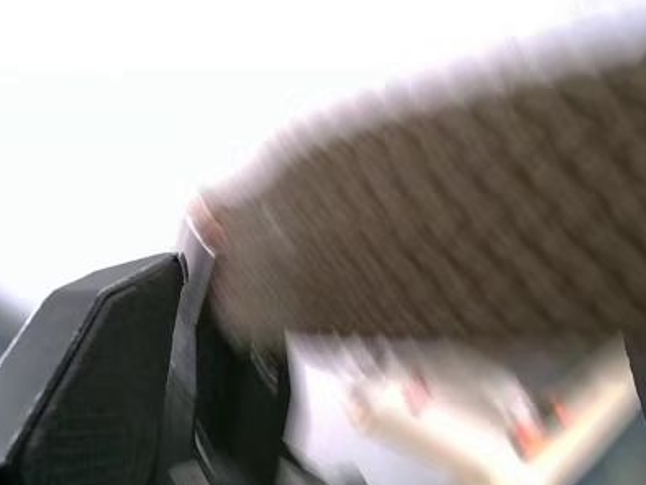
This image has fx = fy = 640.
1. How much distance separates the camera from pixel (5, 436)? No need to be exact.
6 cm
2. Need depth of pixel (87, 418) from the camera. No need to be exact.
7 cm
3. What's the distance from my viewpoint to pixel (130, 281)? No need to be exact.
8 cm
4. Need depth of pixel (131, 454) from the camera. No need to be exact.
8 cm
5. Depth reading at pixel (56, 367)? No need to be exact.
7 cm
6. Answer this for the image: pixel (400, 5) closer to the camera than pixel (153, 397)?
no
